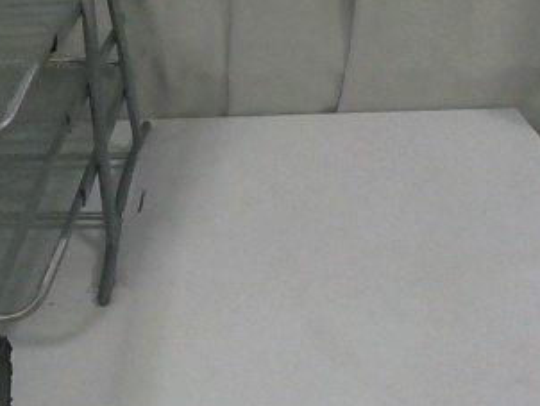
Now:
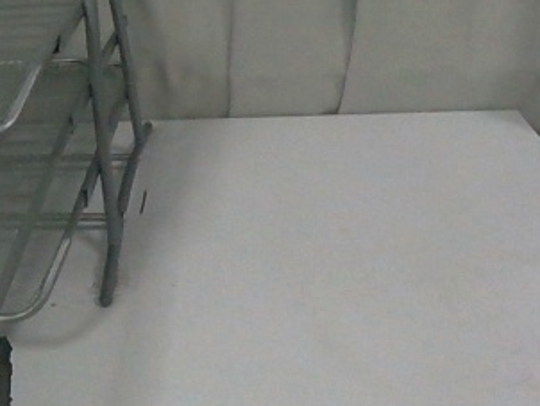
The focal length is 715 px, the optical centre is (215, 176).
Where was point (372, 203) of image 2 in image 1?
[371, 201]
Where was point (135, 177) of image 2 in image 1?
[133, 176]
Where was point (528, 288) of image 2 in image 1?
[527, 287]
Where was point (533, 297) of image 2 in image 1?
[532, 296]
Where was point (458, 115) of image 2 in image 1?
[457, 114]
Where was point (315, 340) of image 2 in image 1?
[314, 339]
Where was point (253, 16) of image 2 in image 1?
[251, 15]
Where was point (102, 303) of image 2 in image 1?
[100, 302]
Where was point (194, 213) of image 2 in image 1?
[192, 212]
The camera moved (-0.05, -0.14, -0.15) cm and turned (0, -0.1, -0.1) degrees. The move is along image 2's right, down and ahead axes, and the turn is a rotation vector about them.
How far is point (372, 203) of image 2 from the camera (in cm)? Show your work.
In image 1: (371, 201)
Lens distortion: small
Corrected for the turn = (371, 201) rotated by (0, 0.1, 0.1) degrees = (372, 201)
Disparity in y = 201 - 203 = -2 px, too small to triangulate
Depth by eye ≈ 62.1 cm
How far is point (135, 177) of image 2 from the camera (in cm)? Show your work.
In image 1: (133, 176)
Lens distortion: small
Corrected for the turn = (133, 176) rotated by (0, 0.1, 0.1) degrees = (134, 176)
Disparity in x = 134 - 135 = -1 px, too small to triangulate
Depth by eye ≈ 66.3 cm
